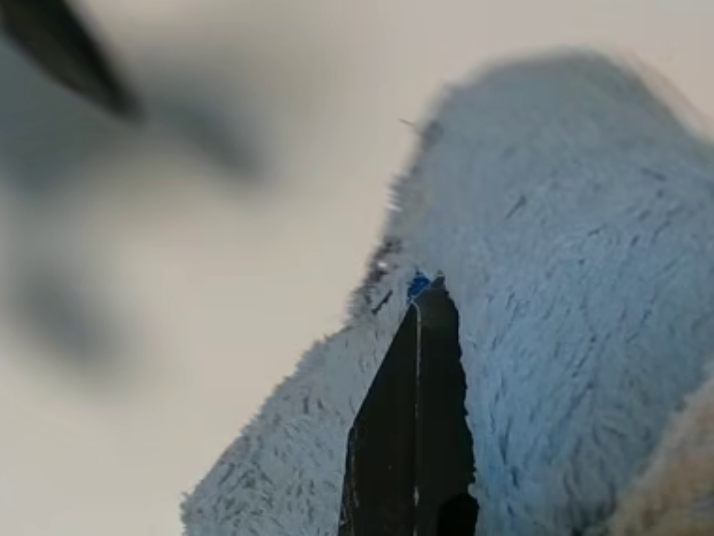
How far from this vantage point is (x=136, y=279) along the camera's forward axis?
10.04 inches

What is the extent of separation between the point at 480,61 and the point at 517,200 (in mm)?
169

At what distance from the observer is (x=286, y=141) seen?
0.873ft

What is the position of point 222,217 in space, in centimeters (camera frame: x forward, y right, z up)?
(25.8, -4.5, 1.7)

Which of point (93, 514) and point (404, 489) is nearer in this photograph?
point (404, 489)

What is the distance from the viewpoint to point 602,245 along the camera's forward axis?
0.09 m

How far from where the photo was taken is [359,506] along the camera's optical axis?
88mm

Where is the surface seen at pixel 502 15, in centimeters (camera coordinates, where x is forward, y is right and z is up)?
(26.9, 5.4, 9.4)

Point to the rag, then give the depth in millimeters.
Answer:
(632, 330), 85 millimeters

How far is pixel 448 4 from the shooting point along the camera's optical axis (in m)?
0.28

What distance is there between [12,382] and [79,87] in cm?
10.0

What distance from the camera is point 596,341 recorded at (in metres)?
0.09

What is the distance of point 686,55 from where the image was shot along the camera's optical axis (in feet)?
0.80

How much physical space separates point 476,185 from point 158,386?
150 millimetres

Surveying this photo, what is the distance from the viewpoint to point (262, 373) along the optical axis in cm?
22.8

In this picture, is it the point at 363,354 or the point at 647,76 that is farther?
the point at 647,76

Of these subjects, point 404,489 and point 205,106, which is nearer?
point 404,489

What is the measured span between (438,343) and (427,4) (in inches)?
8.24
